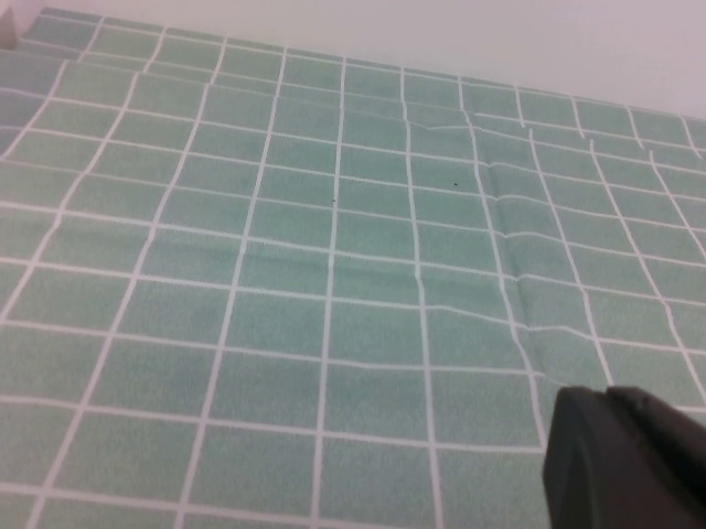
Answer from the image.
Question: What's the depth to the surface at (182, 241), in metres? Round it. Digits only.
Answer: 0.40

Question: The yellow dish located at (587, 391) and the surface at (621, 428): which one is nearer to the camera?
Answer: not in frame

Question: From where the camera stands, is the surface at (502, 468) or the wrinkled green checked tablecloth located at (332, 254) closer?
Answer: surface at (502, 468)

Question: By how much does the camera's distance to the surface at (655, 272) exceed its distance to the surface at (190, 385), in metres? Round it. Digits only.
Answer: 0.14

